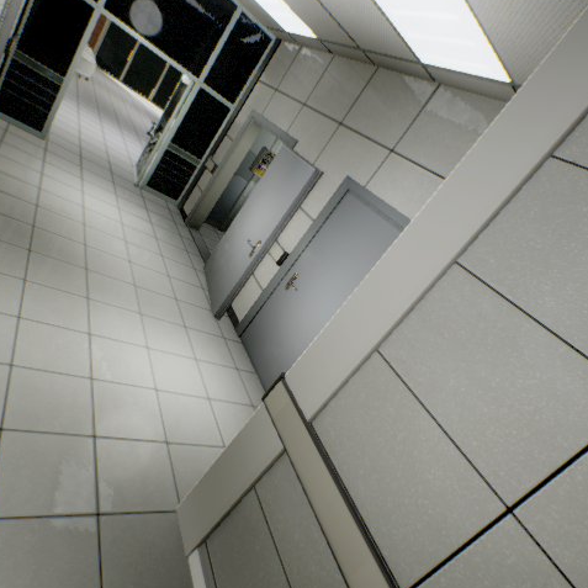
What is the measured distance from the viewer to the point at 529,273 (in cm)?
139

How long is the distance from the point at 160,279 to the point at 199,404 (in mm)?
1939

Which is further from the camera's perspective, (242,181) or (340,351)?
(242,181)

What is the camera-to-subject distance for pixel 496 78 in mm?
2886

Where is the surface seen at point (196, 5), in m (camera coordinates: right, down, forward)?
(-1.44, -4.23, 5.80)

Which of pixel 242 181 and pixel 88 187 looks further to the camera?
pixel 242 181

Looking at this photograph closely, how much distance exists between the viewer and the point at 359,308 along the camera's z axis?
184cm

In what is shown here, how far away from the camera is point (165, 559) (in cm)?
209

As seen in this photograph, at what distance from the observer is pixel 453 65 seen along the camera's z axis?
3162mm

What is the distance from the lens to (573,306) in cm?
127

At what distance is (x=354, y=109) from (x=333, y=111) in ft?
1.18

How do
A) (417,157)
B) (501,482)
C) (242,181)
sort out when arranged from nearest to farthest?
(501,482) → (417,157) → (242,181)

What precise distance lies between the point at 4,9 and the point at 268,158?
4.58 metres

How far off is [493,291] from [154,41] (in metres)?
6.40

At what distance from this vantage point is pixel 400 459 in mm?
1511

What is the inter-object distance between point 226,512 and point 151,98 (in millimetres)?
19576

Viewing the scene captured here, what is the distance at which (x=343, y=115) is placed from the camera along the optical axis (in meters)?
4.58

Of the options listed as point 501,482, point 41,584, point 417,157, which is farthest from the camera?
point 417,157

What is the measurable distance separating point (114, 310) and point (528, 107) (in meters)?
3.38

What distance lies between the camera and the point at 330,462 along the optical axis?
1725mm

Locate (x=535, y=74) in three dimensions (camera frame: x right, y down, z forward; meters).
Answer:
(0.94, -0.85, 1.58)

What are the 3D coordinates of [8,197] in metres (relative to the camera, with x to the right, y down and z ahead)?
(-2.97, -1.00, 4.01)
